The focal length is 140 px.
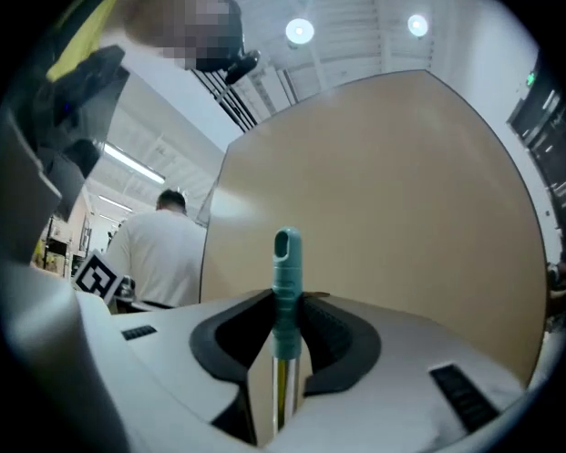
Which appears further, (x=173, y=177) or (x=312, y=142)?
(x=173, y=177)

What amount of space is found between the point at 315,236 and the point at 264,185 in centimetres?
20.0

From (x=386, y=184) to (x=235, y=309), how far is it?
0.270 m

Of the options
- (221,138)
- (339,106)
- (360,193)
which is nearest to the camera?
(360,193)

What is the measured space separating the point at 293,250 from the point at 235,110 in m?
2.906

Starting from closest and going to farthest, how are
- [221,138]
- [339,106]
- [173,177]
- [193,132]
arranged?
[339,106]
[193,132]
[221,138]
[173,177]

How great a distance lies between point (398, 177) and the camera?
18.6 centimetres

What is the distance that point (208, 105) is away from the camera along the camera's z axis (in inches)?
44.74

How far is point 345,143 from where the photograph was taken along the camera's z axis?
10.02 inches

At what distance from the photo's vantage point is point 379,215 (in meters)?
0.195

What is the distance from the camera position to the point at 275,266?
0.317 feet

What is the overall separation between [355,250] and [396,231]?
7.2 centimetres

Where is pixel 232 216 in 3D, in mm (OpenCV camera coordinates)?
(-152, -30, 403)

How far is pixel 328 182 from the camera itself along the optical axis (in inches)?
10.18

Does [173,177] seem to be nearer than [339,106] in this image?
No

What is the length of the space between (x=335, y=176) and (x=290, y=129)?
0.234 m

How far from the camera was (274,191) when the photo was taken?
33.2cm

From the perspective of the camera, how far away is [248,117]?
2191mm

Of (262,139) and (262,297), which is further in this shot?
(262,139)

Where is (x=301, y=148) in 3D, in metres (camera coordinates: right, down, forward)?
(0.046, -0.200, 0.319)

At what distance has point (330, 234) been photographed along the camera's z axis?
0.771ft

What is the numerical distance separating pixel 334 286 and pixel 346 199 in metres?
0.154

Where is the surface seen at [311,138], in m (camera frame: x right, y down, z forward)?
(0.071, -0.225, 0.309)
